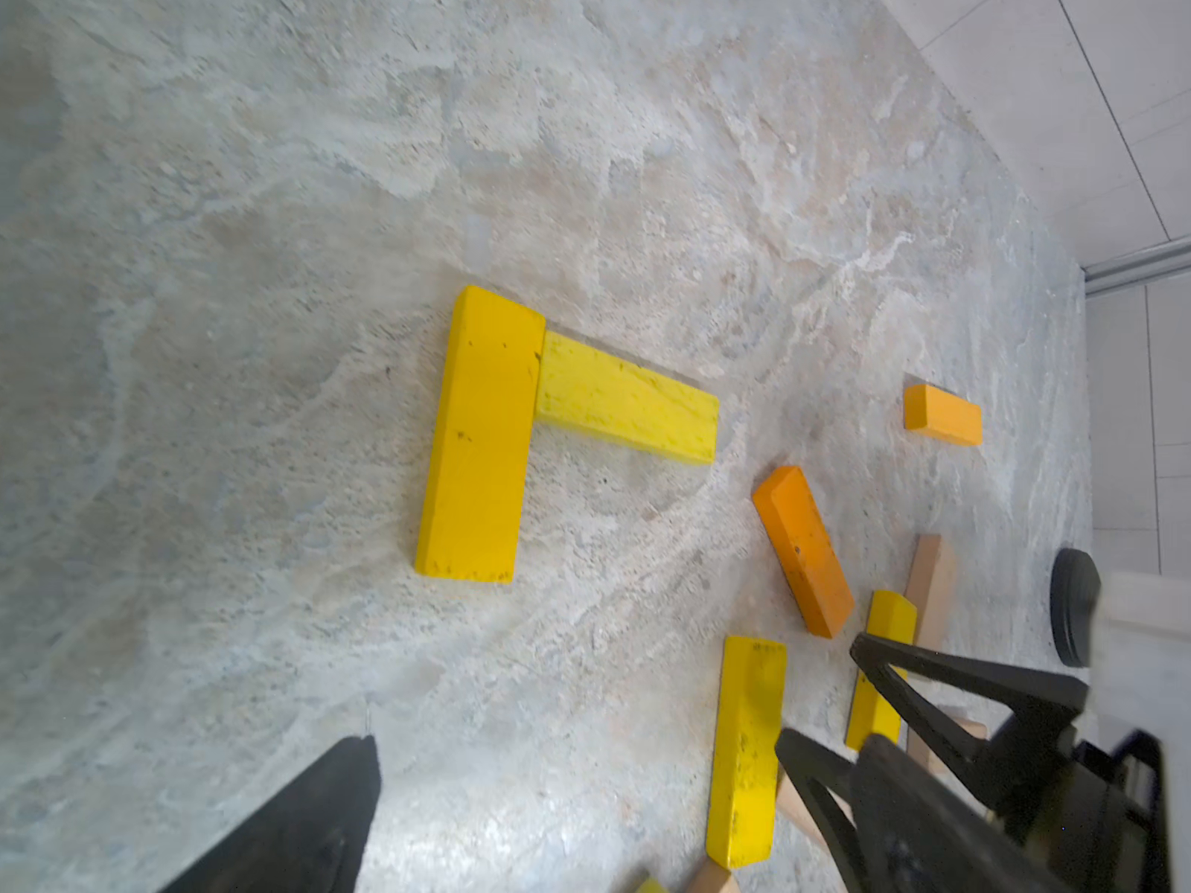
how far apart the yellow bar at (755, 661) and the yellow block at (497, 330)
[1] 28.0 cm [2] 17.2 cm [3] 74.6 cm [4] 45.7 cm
[2]

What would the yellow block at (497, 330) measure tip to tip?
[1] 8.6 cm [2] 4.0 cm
[1]

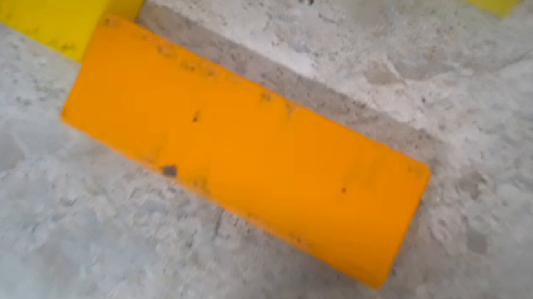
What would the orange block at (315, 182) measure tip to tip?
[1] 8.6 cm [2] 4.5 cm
[1]

